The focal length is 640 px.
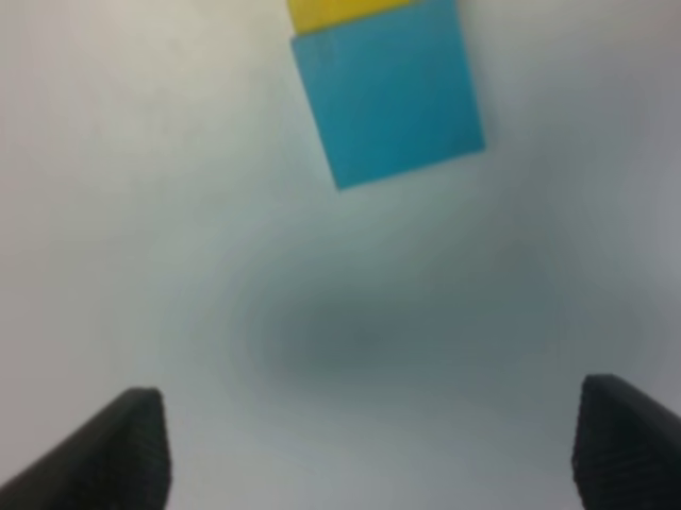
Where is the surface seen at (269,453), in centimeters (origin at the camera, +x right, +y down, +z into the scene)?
(-2.5, 7.0, 23.0)

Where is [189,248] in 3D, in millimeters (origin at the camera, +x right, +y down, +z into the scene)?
(-48, -4, 210)

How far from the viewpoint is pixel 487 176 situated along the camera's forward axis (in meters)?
0.21

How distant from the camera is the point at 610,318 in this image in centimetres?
22.0

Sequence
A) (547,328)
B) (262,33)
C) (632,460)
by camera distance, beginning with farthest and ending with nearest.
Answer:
(547,328)
(262,33)
(632,460)

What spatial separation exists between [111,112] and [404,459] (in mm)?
154

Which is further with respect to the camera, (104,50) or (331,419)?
(331,419)

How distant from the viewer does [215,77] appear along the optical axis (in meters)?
0.20

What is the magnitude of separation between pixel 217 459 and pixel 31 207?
10.6 centimetres

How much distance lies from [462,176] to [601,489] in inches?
4.61

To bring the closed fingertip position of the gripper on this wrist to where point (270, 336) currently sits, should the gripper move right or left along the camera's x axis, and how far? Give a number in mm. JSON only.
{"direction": "left", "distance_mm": 28}

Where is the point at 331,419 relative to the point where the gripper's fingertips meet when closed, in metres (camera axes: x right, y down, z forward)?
(-0.007, 0.026, 0.108)

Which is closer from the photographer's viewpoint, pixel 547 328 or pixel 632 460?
pixel 632 460

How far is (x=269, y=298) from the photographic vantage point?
0.705 feet

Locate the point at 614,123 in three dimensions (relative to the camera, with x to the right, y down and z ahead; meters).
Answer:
(0.086, -0.042, 0.203)

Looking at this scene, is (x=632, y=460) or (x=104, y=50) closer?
(x=632, y=460)

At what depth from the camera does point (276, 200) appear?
206 mm

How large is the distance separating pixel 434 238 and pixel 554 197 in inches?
1.60

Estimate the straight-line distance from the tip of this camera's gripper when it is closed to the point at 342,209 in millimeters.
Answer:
100

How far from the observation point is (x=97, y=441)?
0.314 ft

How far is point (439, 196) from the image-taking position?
20.7 cm

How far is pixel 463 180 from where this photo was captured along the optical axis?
206 mm

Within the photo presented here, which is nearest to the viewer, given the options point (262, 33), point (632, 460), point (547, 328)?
point (632, 460)

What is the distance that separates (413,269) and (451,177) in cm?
3.3

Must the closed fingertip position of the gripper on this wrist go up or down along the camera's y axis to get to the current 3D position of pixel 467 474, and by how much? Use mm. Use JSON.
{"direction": "down", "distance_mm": 48}

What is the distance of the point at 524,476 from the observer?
0.24 metres
